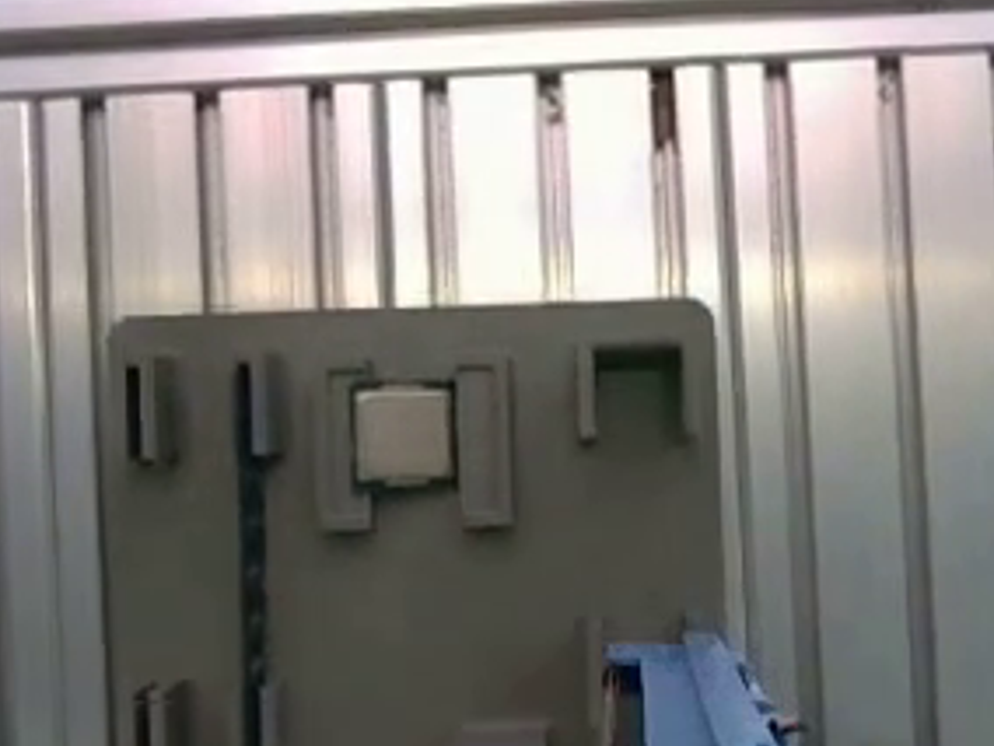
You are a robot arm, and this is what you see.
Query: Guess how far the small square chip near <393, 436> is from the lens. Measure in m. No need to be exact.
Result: 0.47
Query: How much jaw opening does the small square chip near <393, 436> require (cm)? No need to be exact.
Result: 3
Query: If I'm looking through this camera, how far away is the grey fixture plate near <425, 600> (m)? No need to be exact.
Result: 0.47
